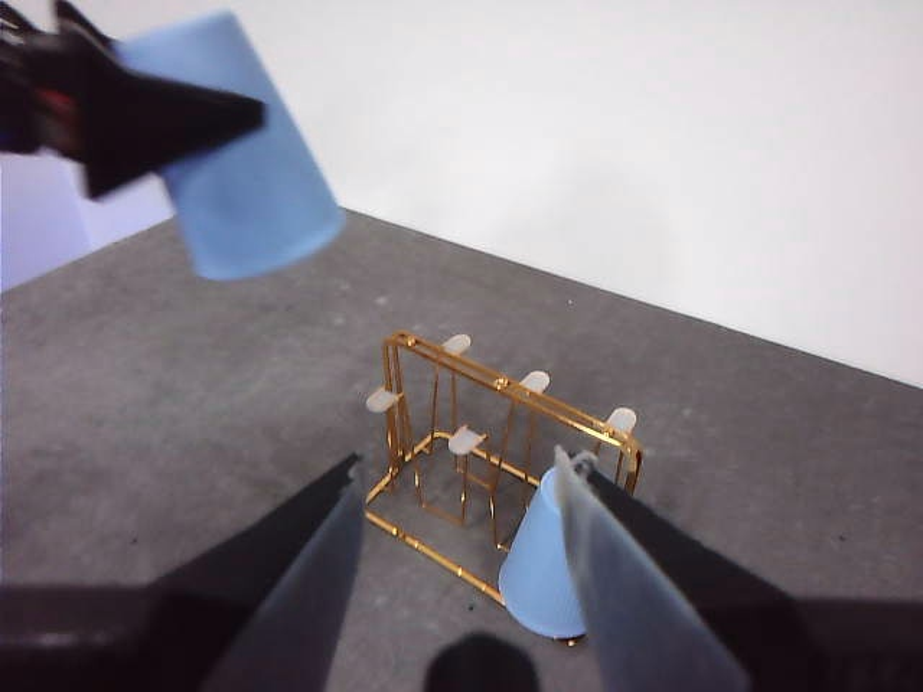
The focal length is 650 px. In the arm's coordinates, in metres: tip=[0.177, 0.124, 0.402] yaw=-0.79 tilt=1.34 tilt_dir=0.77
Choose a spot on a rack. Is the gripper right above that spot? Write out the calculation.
Rack: pixel (505, 387)
Where the gripper would land: below the picture
Offset right in the picture ~ 0.038 m
Offset up in the picture ~ 0.292 m
Picture right, in the arm's axes = (cos(yaw), sin(yaw)) = (cos(-0.79), sin(-0.79)) = (0.704, -0.710)
Picture up, in the arm's axes = (-sin(yaw), cos(yaw)) = (0.710, 0.704)
Move = offset right * picture right + offset up * picture up = 0.038 * (0.704, -0.710) + 0.292 * (0.710, 0.704) = (0.234, 0.179) m
Goal = tip + move = (0.177, 0.124) + (0.234, 0.179) = (0.411, 0.303) m
Distance to move = sqrt(0.234**2 + 0.179**2) = 0.295 m
Lined up (within 0.02 m)? 0.295 >= 0.02, so no
